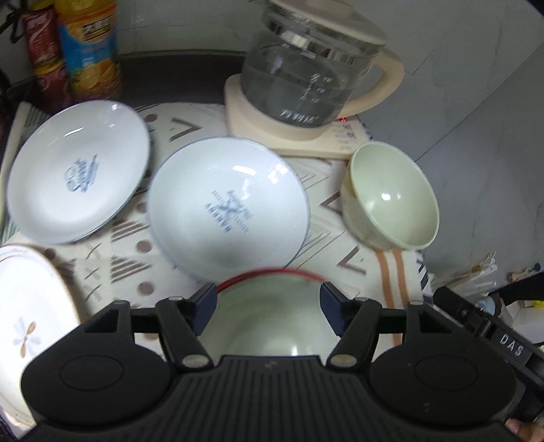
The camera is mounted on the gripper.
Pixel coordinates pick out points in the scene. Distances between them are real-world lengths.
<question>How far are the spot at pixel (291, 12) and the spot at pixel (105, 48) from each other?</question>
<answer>It's about 22.5 cm.</answer>
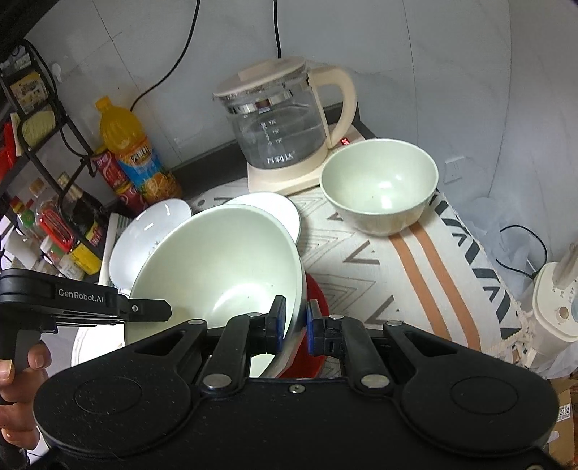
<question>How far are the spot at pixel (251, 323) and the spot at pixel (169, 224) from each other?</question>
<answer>It's about 43.6 cm.</answer>
